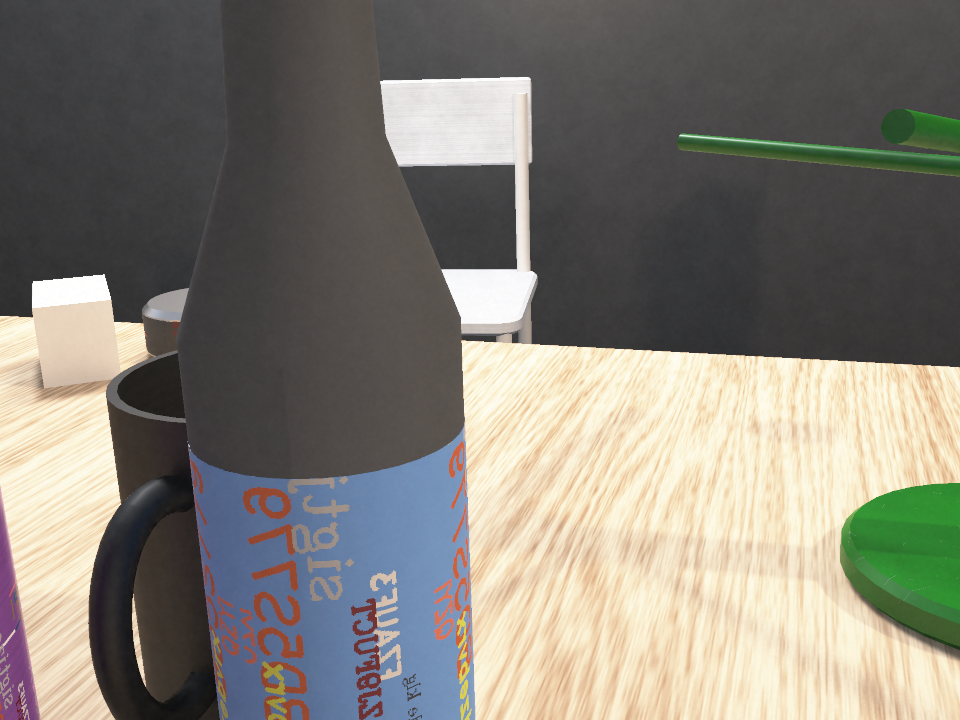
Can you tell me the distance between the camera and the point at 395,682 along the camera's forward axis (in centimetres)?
22.5

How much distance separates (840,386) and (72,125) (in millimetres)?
2831

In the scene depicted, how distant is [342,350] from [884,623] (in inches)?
9.82

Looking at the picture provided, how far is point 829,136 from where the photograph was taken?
2.751 metres

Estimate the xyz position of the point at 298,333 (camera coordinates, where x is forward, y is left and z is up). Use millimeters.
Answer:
(201, 34, 5)

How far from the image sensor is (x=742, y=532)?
1.429 ft

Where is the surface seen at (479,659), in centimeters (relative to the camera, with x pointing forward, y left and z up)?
(35.3, 0.0, -9.8)

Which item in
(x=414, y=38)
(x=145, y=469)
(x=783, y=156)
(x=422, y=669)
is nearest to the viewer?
(x=422, y=669)

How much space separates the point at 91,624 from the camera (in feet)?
0.836

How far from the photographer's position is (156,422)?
277 mm

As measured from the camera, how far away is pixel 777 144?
0.411 m

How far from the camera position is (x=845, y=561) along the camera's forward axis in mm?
393

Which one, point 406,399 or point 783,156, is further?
point 783,156

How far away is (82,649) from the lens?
0.366 meters

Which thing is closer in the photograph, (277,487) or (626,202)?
(277,487)

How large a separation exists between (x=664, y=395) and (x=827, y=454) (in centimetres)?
11.2

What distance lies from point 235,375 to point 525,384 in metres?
0.429
